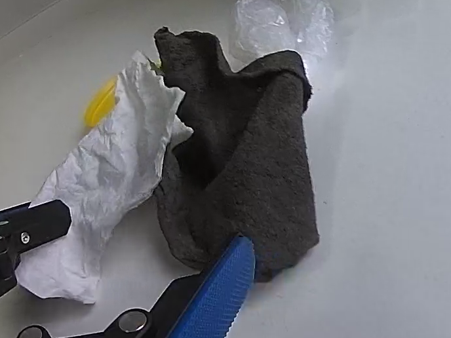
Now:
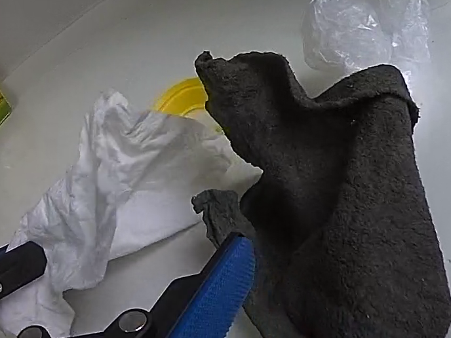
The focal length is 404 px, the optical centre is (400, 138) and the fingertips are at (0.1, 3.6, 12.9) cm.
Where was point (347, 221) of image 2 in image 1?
[243, 156]
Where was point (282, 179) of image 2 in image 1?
[204, 129]
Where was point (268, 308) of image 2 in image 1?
[177, 228]
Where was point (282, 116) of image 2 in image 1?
[209, 82]
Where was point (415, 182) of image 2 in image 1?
[298, 137]
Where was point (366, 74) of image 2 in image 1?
[274, 56]
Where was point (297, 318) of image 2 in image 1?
[199, 235]
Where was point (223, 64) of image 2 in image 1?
[172, 37]
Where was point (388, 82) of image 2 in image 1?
[289, 62]
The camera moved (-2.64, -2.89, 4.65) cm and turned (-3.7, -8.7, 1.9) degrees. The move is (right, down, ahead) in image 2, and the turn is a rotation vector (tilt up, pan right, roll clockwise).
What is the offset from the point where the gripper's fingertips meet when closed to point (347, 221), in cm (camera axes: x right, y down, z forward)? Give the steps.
Match in image 1: (243, 156)
Lens distortion: small
Without the rotation = (243, 156) rotated by (3.7, 8.7, -1.9) degrees = (311, 134)
Disparity in y = 134 - 221 = -87 px
Pixels from centre = 134 - 138 = -4 px
Depth = (focal length × move down - pixels from centre × move ahead) / disparity = (404 × (-2.89) - (-4) × 4.65) / (-87) = (-1167.56 - (-18.6)) / (-87) = -1148.96 / (-87) = 13.2 cm
Right of the camera = (x - centre x) × depth / focal length = (347 - 400) × 13.2 / 404 = -1.7 cm
Down from the camera = (y - centre y) × depth / focal length = (221 - 138) × 13.2 / 404 = 2.7 cm
Offset = (right, down, depth) - fingertips = (-1.7, 2.7, 13.2) - (0.1, 3.6, 12.9) = (-1.8, -0.9, 0.3) cm
Would closing now pinch that exact spot? maybe
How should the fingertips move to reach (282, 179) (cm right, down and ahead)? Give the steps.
Match in image 1: (204, 129)
Lens distortion: noticeable, but triangulation still works here
Without the rotation = (204, 129) rotated by (3.7, 8.7, -1.9) degrees = (274, 109)
Disparity in y = 109 - 179 = -70 px
Pixels from centre = 109 - 138 = -29 px
Depth = (focal length × move down - pixels from centre × move ahead) / disparity = (404 × (-2.89) - (-29) × 4.65) / (-70) = (-1167.56 - (-134.85)) / (-70) = -1032.71 / (-70) = 14.8 cm
Right of the camera = (x - centre x) × depth / focal length = (282 - 400) × 14.8 / 404 = -4.3 cm
Down from the camera = (y - centre y) × depth / focal length = (179 - 138) × 14.8 / 404 = 1.5 cm
Offset = (right, down, depth) - fingertips = (-4.3, 1.5, 14.8) - (0.1, 3.6, 12.9) = (-4.4, -2.1, 1.9) cm
Would closing now pinch that exact spot? no
